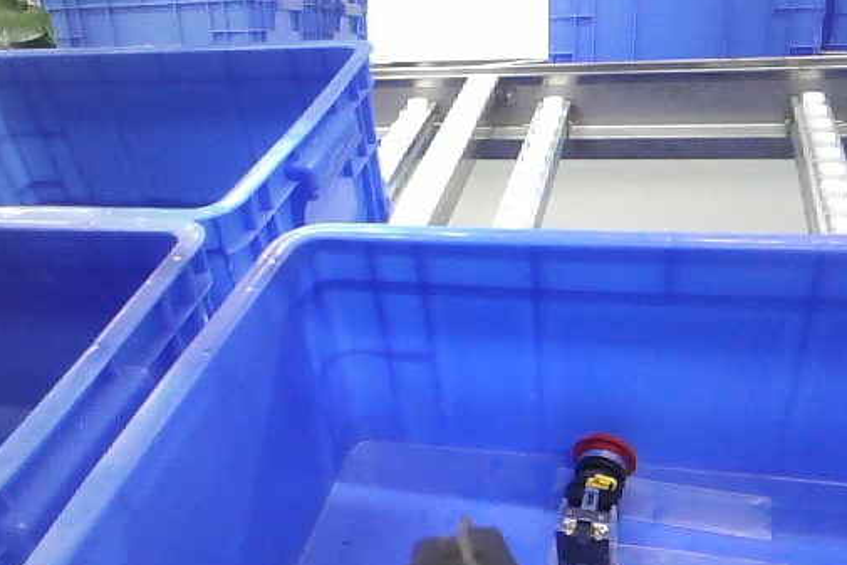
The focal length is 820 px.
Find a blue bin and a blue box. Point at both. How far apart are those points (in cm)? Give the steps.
Blue bin: at (394, 384), depth ~ 51.7 cm
Blue box: at (601, 24), depth ~ 135.2 cm
Gap in the image plane ~ 63.9 cm
Depth gap = 135.2 - 51.7 = 83.5 cm
Total distance = sqrt(gap in the image plane**2 + depth gap**2) = sqrt(63.9**2 + 83.5**2) = 105.1 cm
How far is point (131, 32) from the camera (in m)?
1.455
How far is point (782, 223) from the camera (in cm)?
84.3
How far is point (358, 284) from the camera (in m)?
0.475
